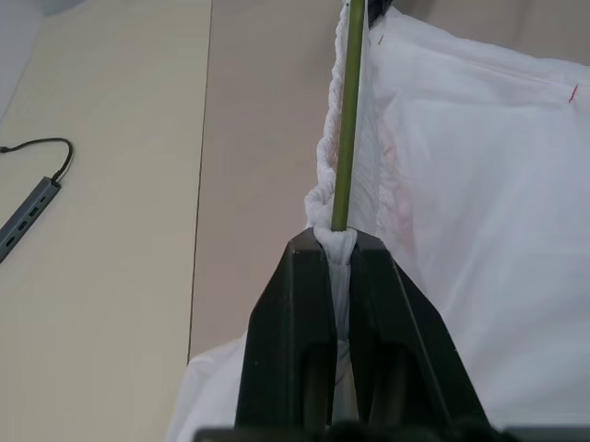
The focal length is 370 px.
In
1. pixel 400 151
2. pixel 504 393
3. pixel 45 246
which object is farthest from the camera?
pixel 45 246

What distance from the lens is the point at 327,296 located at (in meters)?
0.067

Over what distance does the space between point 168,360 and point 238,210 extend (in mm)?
133

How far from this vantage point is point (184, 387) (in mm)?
251

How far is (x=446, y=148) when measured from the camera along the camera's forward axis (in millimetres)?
258

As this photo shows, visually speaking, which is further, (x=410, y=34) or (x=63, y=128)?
(x=63, y=128)

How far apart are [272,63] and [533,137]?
0.863ft

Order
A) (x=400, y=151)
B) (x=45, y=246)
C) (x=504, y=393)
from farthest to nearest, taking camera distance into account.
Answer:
(x=45, y=246) > (x=400, y=151) > (x=504, y=393)

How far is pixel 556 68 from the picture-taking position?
249 mm

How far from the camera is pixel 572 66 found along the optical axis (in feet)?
0.805

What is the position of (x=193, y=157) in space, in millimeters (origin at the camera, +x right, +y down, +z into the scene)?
(-104, -68, 369)

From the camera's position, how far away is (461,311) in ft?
0.707

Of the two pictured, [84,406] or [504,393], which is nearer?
[504,393]

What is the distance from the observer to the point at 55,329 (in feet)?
1.107

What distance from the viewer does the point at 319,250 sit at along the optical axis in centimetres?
7.7

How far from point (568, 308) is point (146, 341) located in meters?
0.294

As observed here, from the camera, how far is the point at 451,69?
10.66 inches

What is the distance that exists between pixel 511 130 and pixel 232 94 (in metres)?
0.270

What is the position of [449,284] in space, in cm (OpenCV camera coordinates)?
(9.6, 3.8, 22.5)

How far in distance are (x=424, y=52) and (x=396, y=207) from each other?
5.21 inches

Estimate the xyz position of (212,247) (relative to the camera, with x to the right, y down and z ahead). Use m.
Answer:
(-0.071, 0.020, 0.311)

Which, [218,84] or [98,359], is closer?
[98,359]

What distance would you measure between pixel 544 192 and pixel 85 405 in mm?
372
